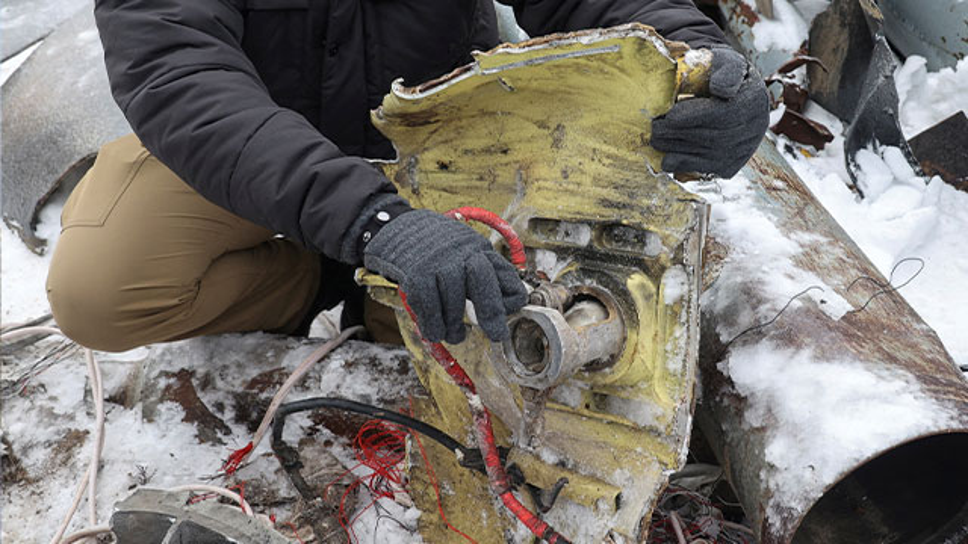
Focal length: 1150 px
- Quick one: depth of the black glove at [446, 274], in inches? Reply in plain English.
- The black glove at [446, 274] has a depth from the camera of 46 inches.
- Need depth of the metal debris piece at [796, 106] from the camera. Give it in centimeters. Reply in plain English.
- Relative to the camera, the metal debris piece at [796, 106] sits at a depth of 223 centimeters.
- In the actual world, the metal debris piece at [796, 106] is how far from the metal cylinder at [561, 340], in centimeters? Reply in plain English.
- The actual distance between the metal debris piece at [796, 106] and the metal cylinder at [561, 340] is close to 126 centimeters.
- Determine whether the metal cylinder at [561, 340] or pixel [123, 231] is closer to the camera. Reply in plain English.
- Between pixel [123, 231] and the metal cylinder at [561, 340], the nearer to the camera turns out to be the metal cylinder at [561, 340].
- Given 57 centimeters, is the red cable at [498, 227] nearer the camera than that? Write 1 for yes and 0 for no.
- 0
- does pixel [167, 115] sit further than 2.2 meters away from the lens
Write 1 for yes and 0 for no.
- 0
